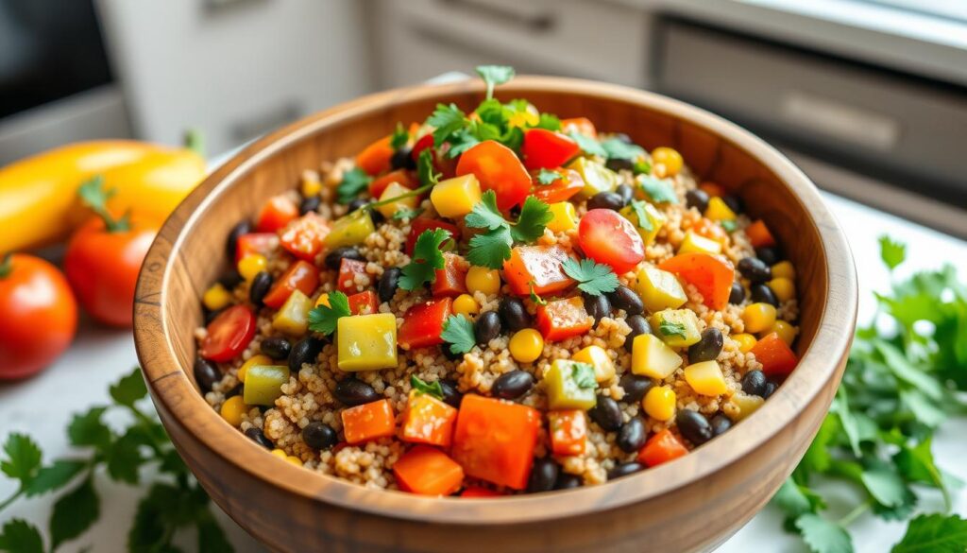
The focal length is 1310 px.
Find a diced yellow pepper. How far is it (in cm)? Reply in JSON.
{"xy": [366, 342], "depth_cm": 46.7}
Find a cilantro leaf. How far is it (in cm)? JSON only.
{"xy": [425, 260], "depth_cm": 48.0}
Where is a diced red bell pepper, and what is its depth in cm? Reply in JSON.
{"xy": [496, 440], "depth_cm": 43.9}
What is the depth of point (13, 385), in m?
0.595
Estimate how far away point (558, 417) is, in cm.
44.3
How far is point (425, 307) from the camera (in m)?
0.478
